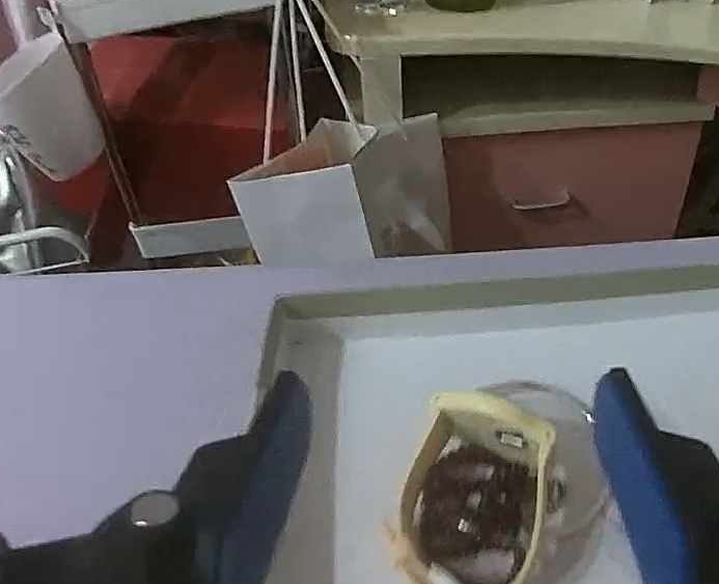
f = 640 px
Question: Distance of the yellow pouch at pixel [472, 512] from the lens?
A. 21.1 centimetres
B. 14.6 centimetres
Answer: A. 21.1 centimetres

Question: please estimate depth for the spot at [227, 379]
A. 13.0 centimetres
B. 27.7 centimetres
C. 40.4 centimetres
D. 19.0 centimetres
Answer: B. 27.7 centimetres

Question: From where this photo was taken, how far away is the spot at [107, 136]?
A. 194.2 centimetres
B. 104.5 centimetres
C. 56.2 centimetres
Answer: C. 56.2 centimetres

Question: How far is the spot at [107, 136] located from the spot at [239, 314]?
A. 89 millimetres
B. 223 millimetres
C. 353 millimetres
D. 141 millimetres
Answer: C. 353 millimetres

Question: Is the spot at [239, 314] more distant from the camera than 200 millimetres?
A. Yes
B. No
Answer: A. Yes

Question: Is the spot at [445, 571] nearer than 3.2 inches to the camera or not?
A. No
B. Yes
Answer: A. No

